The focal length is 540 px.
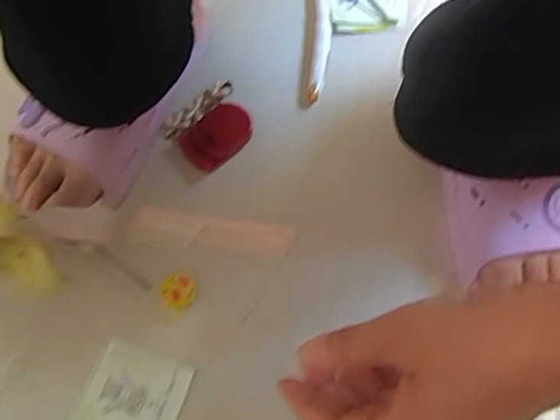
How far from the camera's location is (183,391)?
34.5cm

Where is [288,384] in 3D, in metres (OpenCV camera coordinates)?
(0.004, 0.084, 0.263)

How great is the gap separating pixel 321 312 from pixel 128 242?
142 mm

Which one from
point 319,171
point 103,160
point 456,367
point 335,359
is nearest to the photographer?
point 456,367

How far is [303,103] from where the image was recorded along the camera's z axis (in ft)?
1.41

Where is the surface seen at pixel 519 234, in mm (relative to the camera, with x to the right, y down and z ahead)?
(152, 15, 351)

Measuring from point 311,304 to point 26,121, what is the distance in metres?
0.24

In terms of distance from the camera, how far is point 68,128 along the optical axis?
1.177 feet

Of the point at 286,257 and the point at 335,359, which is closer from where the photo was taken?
the point at 335,359

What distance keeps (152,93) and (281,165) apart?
0.455 ft

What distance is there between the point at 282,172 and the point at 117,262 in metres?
0.14

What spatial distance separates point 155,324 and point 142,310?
0.044 feet

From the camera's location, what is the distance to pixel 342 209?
39.2 centimetres

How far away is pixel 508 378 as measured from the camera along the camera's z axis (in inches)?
7.69

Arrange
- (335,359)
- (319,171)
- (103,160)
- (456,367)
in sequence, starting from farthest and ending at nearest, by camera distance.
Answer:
(319,171) > (103,160) > (335,359) > (456,367)

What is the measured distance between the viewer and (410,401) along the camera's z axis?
0.21 meters

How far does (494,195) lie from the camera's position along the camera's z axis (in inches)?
13.82

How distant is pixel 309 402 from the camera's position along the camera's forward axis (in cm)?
25.1

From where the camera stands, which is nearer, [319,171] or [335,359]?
[335,359]

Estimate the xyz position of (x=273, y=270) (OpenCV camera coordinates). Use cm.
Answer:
(-0.5, 4.2, 37.8)

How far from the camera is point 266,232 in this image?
386 millimetres

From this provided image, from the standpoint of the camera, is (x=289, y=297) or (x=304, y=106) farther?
(x=304, y=106)

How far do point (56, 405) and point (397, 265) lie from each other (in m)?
0.24
